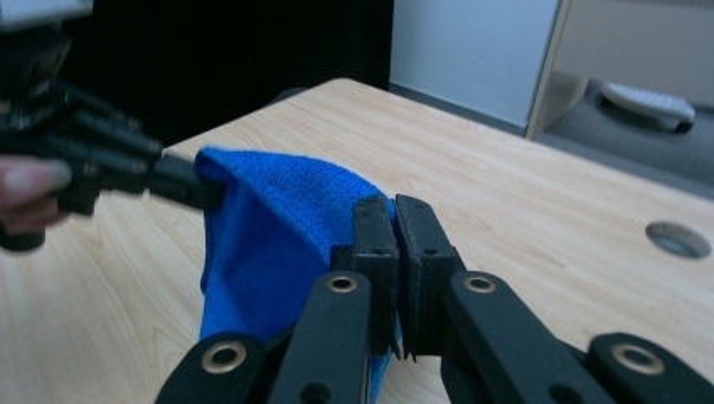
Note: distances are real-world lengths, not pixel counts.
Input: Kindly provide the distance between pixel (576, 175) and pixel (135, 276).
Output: Around 48.1 centimetres.
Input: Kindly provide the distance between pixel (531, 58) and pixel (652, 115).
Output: Around 66.3 centimetres.
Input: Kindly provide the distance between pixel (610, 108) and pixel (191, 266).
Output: Around 204.9 centimetres.
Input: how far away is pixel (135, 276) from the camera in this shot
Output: The depth is 33.8 centimetres.
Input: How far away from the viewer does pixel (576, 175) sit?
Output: I'd say 42.5 centimetres.
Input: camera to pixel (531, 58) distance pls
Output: Around 138.8 centimetres.
